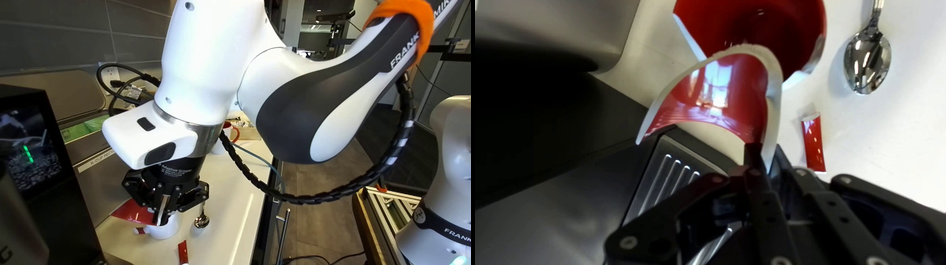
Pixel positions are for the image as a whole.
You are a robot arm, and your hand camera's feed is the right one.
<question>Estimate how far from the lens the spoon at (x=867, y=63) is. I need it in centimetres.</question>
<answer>Depth: 21.6cm.</answer>
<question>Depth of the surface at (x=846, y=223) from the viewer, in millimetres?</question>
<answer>Somewhere near 87mm.</answer>
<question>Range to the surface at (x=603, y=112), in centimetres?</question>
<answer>24.5cm.</answer>
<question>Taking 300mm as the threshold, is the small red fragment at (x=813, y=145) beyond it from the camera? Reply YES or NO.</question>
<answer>NO</answer>
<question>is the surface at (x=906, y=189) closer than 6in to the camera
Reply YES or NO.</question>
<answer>NO</answer>
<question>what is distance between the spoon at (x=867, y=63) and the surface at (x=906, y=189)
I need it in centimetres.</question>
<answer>Around 11.9cm.</answer>
